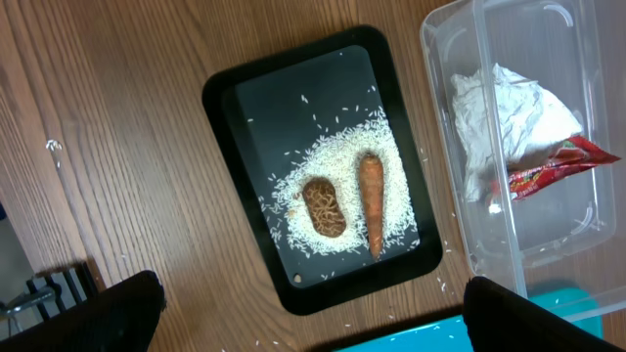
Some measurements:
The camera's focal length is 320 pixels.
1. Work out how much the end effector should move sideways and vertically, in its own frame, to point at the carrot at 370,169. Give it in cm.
right: 5.9 and down: 6.8
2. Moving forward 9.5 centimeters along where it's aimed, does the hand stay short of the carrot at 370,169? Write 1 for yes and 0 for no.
1
